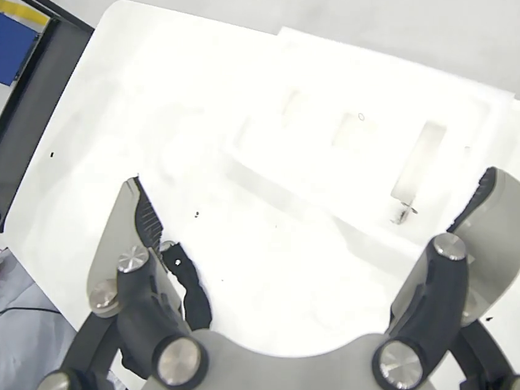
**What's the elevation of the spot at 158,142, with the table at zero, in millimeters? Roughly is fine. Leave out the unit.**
0

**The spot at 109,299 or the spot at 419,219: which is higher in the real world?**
spot at 109,299

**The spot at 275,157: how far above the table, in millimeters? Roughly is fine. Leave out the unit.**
34

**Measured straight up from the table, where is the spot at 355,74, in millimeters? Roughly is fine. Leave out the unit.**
32

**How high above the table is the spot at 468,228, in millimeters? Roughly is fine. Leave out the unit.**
281

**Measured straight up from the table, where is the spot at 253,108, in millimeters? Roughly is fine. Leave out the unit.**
29

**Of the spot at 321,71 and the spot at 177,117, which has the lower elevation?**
spot at 177,117

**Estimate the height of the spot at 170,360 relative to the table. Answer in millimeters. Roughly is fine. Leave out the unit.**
325

